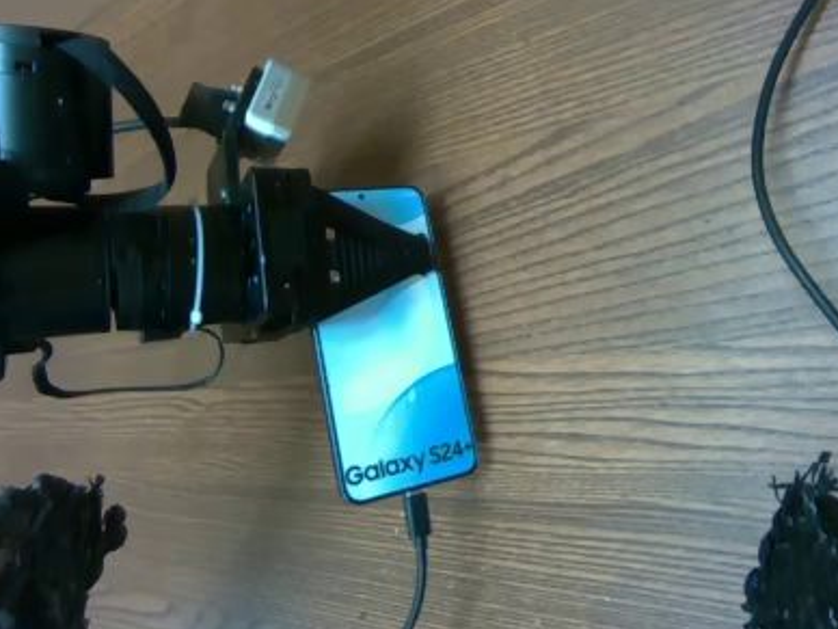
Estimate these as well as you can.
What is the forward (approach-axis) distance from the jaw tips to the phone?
23.9 centimetres.
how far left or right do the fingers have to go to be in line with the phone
Left: 2.9 centimetres.
